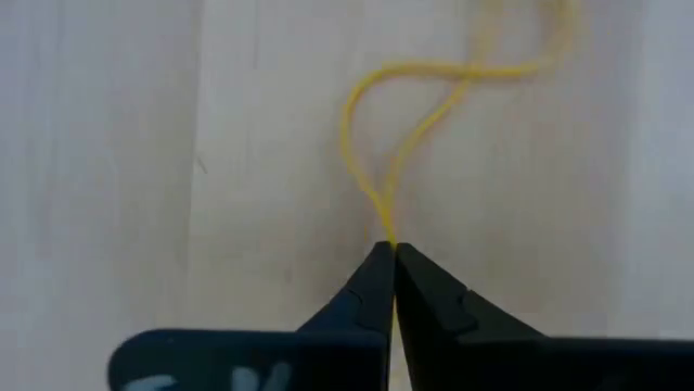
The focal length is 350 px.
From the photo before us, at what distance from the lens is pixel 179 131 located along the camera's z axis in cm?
11.5

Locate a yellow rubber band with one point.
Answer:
[433, 98]

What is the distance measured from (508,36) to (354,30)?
5.0 centimetres

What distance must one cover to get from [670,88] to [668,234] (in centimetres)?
4.6

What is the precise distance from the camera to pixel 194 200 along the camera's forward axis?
0.376 ft

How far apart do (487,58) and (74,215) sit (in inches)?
5.72

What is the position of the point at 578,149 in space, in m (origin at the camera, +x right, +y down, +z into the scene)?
(0.073, -0.016, 0.112)

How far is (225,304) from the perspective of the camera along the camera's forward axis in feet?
0.376

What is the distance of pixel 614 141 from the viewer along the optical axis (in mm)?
112

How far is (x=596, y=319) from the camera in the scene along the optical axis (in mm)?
112

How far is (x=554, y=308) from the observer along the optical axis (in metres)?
0.112

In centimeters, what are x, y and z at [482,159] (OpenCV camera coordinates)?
(4.2, -1.3, 11.3)

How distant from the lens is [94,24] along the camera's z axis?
0.115 meters

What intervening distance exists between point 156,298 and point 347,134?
8.3 cm

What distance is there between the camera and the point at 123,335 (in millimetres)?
115
